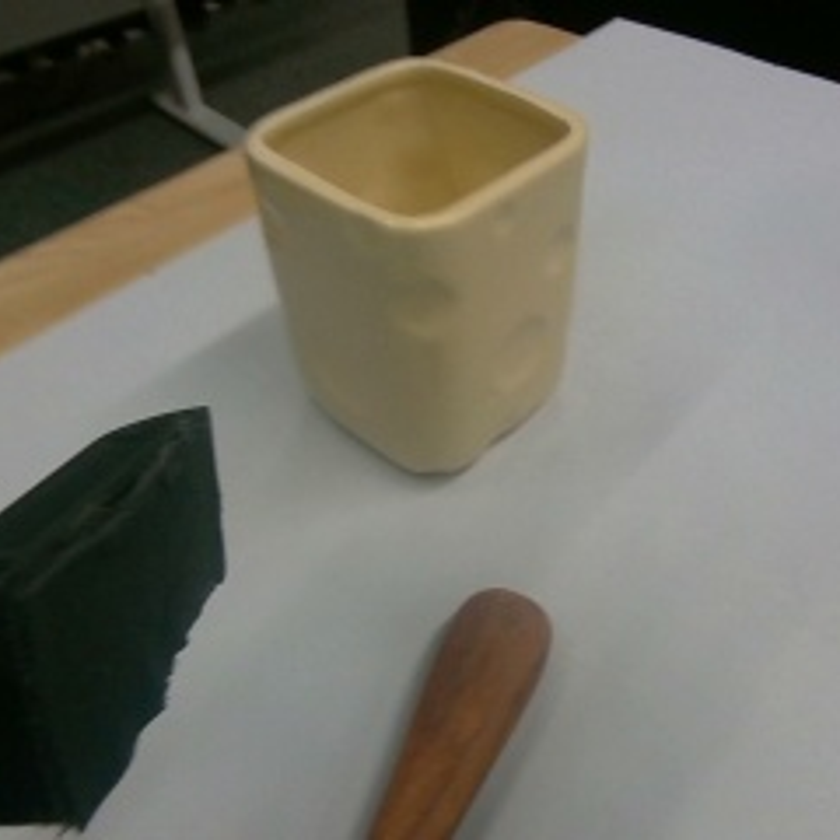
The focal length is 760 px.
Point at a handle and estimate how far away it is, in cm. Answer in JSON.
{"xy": [495, 649], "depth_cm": 21.6}
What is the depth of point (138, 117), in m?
1.723
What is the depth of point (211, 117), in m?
1.703
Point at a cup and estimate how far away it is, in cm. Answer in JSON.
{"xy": [418, 169], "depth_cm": 27.4}
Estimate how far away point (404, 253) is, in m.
0.199
